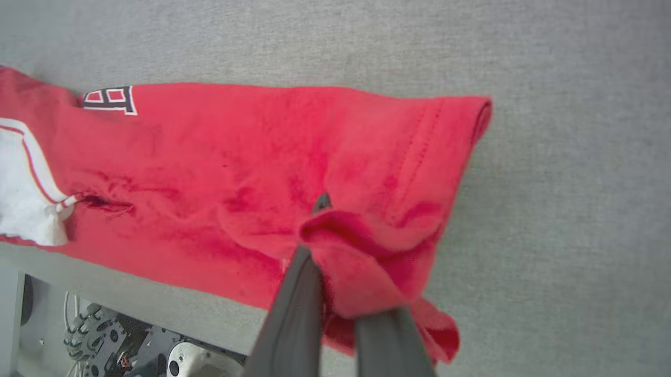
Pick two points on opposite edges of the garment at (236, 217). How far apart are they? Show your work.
Real size ~ 14.5 cm
Opposite edges: (231, 298), (245, 86)
Size in pixels = sqrt((245 - 231)**2 + (298 - 86)**2) = 212 px
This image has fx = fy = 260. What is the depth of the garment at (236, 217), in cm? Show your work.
Depth = focal length * real size / size in pixels = 260 * 14.5 / 212 = 17.8 cm
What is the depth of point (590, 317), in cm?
11.7
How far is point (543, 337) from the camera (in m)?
0.123
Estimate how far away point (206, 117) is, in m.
0.173
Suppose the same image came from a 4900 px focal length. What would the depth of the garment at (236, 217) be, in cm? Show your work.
Depth = focal length * real size / size in pixels = 4900 * 14.5 / 212 = 335.1 cm
